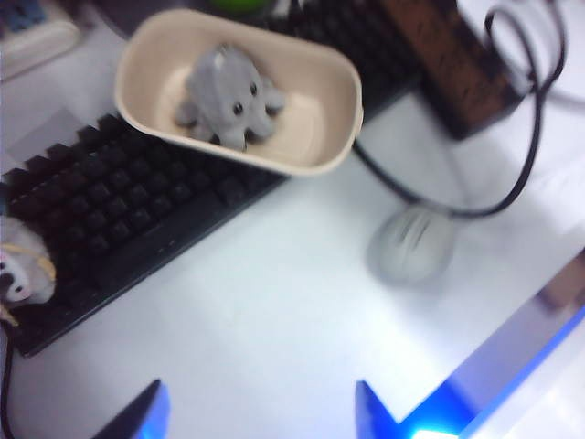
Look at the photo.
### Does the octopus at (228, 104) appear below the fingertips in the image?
No

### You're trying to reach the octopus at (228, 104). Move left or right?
Left

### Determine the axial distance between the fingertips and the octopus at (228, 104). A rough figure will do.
25 centimeters

